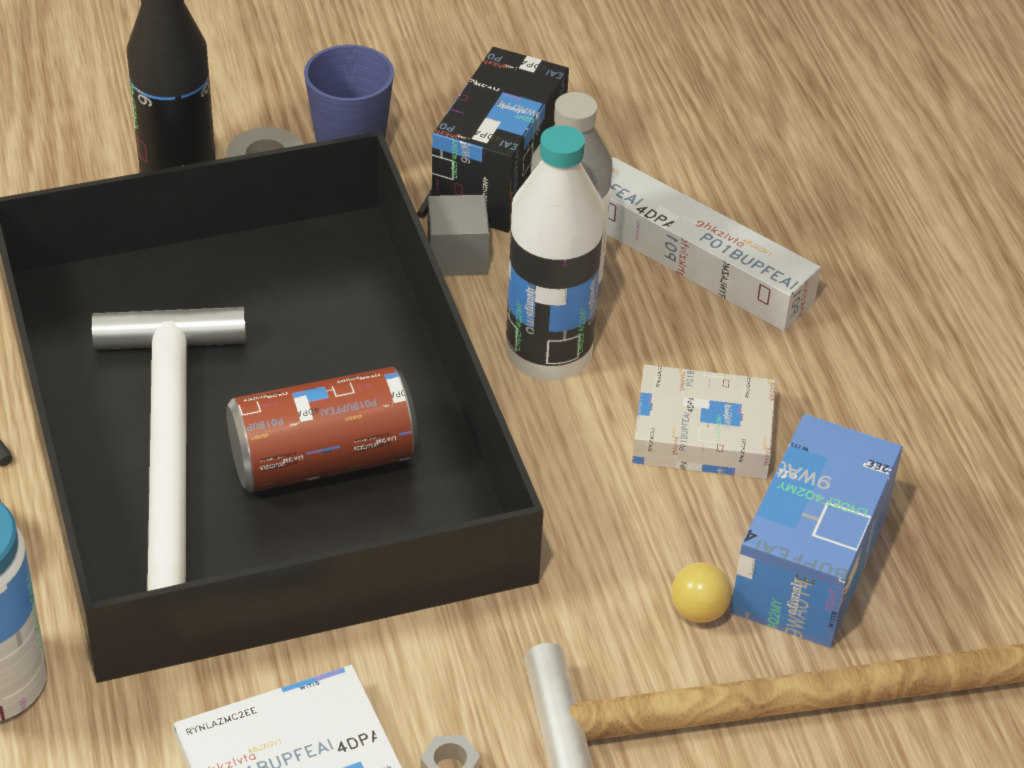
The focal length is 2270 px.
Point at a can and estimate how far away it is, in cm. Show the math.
Location: (322, 429)
Edges: (231, 447), (414, 410)
Apparent size = sqrt((414 - 231)^2 + (447 - 410)^2) = 187 px
Physical size: about 12.8 cm
Depth = focal length * physical size / apparent size = 2270 * 12.8 / 187 = 155.4 cm
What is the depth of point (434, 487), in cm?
158.7
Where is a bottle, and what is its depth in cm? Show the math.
Location: (554, 262)
Edges: (510, 250), (600, 255)
Apparent size = sqrt((600 - 510)^2 + (255 - 250)^2) = 90 px
Physical size: about 6.3 cm
Depth = focal length * physical size / apparent size = 2270 * 6.3 / 90 = 158.9 cm
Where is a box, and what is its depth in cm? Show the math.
Location: (815, 530)
Edges: (772, 627), (855, 431)
Apparent size = sqrt((855 - 772)^2 + (627 - 431)^2) = 213 px
Physical size: about 14.6 cm
Depth = focal length * physical size / apparent size = 2270 * 14.6 / 213 = 155.6 cm
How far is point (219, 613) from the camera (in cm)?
145.3
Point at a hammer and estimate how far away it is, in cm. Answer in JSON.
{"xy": [168, 413], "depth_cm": 159.3}
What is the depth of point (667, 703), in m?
1.438
